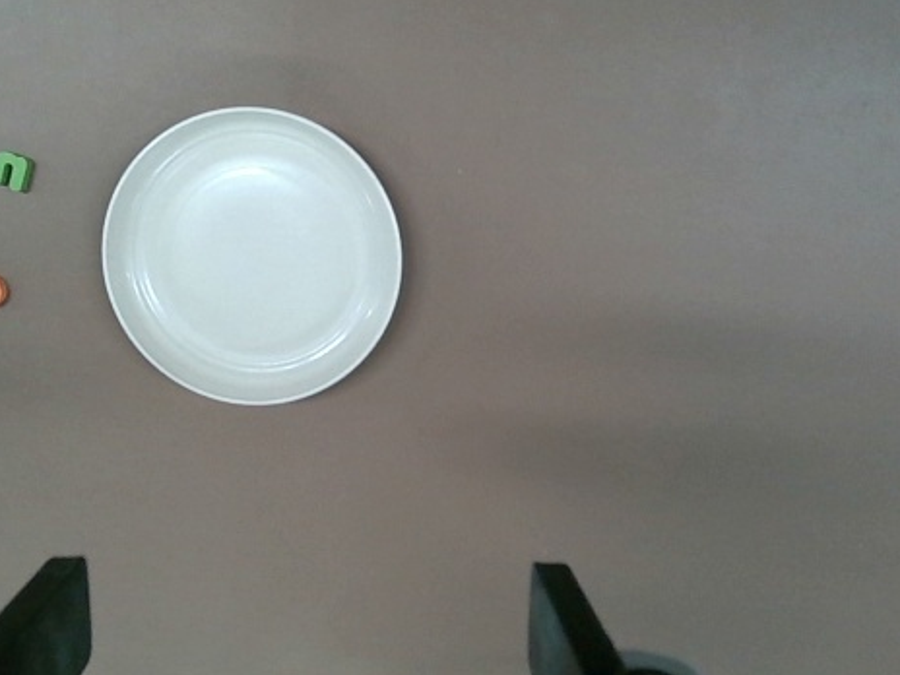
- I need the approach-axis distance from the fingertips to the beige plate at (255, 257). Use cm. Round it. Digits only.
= 36
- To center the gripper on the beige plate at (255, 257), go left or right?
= left
